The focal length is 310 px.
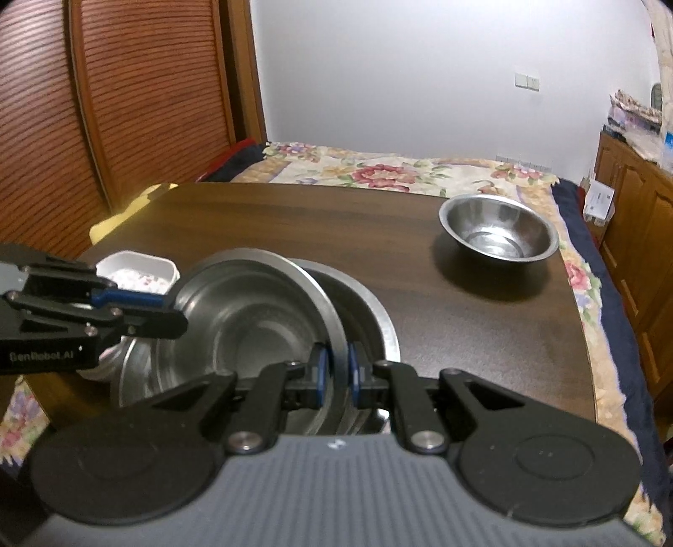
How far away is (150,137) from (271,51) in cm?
149.9

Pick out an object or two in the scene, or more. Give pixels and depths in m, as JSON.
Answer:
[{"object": "larger bowl", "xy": [374, 319], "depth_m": 0.159}, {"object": "white rectangular dish", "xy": [138, 272], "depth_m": 0.299}]

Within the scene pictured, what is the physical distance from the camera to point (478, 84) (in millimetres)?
1523

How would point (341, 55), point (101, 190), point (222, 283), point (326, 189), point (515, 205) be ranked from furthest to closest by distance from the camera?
point (341, 55) > point (101, 190) > point (326, 189) > point (515, 205) > point (222, 283)

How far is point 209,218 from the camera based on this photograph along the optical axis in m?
0.415

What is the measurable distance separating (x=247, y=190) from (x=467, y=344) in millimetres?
408

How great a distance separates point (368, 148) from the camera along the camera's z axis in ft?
6.811

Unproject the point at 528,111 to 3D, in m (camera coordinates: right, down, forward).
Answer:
(1.183, -1.052, 1.491)

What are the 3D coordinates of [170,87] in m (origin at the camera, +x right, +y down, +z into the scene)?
(-0.634, -0.711, 0.870)

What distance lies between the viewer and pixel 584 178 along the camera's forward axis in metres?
1.429

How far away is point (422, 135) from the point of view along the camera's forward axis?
6.154ft

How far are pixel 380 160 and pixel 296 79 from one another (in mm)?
1184

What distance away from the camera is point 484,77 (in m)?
1.477

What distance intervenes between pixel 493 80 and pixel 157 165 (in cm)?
188.0

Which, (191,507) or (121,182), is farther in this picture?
(121,182)

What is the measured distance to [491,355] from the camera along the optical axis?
0.686 ft

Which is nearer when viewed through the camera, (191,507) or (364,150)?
(191,507)

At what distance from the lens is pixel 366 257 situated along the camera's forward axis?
1.026 feet
